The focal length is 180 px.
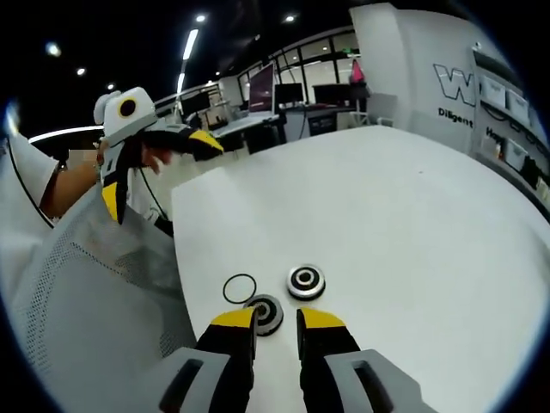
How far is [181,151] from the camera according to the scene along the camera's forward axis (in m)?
0.192

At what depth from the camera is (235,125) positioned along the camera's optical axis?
2.326 ft

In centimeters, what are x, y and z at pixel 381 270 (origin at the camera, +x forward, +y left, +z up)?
(19.4, -13.0, -6.5)

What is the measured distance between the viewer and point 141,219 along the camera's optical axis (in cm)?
28.4

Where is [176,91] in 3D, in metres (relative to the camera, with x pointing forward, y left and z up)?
(3.641, 2.859, 3.596)

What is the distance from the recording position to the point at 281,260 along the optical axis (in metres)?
0.236

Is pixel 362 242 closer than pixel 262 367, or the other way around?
pixel 262 367

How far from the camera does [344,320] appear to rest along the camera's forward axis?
0.158 meters

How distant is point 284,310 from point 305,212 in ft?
0.577

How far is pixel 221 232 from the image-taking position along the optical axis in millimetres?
301

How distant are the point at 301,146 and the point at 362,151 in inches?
8.57

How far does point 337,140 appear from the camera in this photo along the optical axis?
63.0 centimetres

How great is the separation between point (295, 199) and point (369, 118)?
7.681 ft

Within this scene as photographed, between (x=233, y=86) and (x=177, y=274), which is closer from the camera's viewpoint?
(x=177, y=274)

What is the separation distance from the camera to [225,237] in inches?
11.47

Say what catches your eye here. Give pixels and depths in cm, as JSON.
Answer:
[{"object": "wheels", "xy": [265, 311], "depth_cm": 16.1}]

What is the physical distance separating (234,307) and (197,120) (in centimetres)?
396.6

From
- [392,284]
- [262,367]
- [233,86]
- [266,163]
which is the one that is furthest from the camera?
[233,86]
